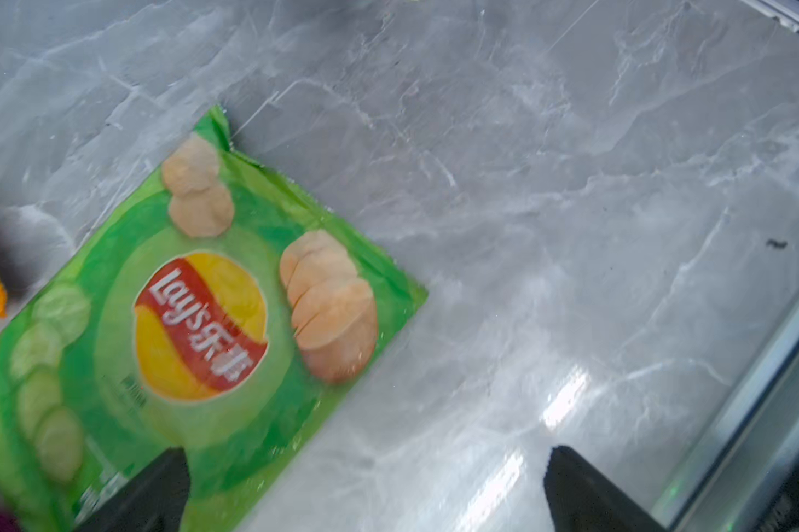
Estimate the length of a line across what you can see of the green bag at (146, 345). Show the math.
Actual size ≈ 16.7 cm
Endpoints: (61, 270), (284, 466)
Size in pixels = √((284 − 61)² + (466 − 270)²) = 297 px
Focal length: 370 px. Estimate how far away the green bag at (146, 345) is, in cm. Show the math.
Distance = focal length × actual size ÷ size in pixels = 370 × 16.7 ÷ 297 = 20.8 cm
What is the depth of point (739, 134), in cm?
20.7
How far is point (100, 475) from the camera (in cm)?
18.6
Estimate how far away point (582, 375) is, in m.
0.19
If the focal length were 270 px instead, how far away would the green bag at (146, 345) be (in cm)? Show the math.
Distance = focal length × actual size ÷ size in pixels = 270 × 16.7 ÷ 297 = 15.2 cm
